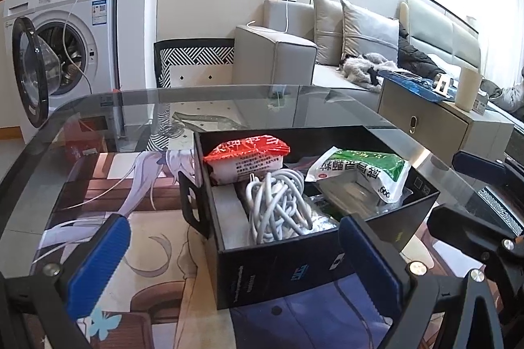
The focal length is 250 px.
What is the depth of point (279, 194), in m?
0.136
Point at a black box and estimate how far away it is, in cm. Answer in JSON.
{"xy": [260, 273], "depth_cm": 12.5}
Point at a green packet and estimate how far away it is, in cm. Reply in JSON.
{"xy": [384, 172], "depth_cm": 16.0}
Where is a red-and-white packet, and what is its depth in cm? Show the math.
Position in the image: (233, 161)
Edges: (212, 167), (287, 145)
Apparent size = sqrt((287 - 212)^2 + (167 - 145)^2) = 78 px
Real size: about 5.7 cm
Distance from the camera = focal length * real size / apparent size = 250 * 5.7 / 78 = 18.3 cm
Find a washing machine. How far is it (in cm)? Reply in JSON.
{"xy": [44, 64], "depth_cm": 63.9}
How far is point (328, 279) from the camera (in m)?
0.158
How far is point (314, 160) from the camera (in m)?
0.237
